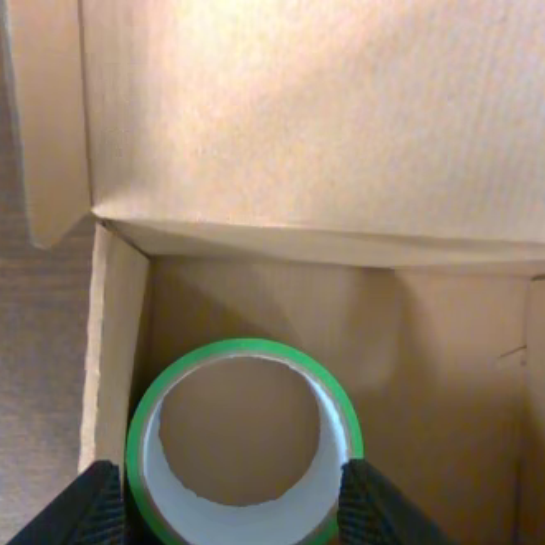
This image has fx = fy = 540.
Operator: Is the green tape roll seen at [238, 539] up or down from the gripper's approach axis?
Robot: Down.
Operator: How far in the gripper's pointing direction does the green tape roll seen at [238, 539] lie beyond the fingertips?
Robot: 80 millimetres.
